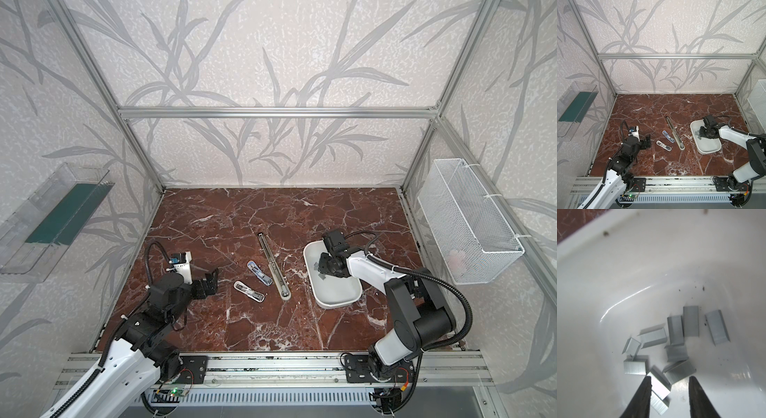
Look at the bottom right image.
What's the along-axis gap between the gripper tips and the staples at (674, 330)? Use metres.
0.028 metres
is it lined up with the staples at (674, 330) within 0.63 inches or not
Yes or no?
No
